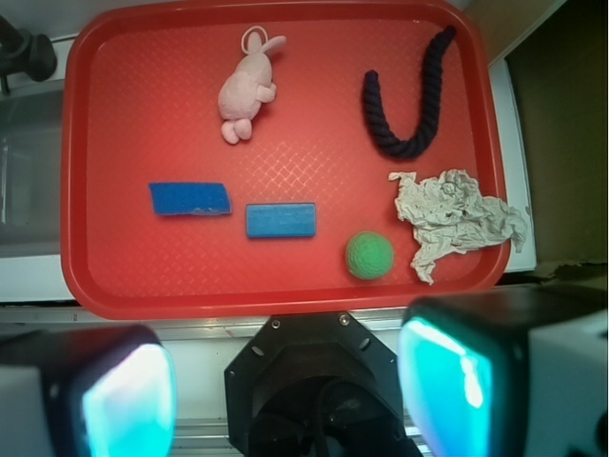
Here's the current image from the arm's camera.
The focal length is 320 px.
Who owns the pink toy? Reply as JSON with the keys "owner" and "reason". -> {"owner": null, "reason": "The photo can't show who owns the toy."}
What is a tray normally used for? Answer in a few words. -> Holding or carrying things
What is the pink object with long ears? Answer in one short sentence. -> It is a toy rabbit.
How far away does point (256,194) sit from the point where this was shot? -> Maybe 287 mm.
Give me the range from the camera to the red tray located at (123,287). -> Roughly 281 mm.
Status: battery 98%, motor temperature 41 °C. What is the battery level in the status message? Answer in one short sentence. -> The battery level is 98%.
